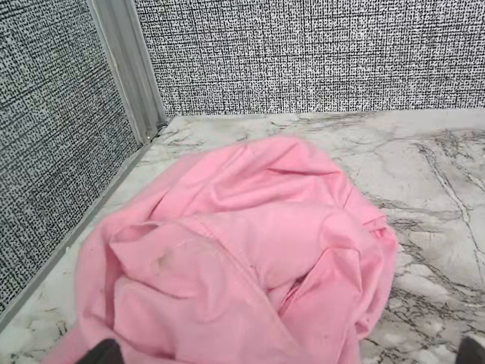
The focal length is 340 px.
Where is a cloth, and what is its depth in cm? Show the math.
Pixel: (234, 277)
Edge pixels: (77, 264), (359, 342)
Size in pixels = √((359 - 77)² + (342 - 264)²) = 293 px
Physical size ≈ 16.9 cm
Distance = focal length × physical size / size in pixels = 340 × 16.9 / 293 = 19.6 cm
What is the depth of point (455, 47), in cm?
45.2
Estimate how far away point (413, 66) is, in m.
0.470
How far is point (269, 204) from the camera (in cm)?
22.6
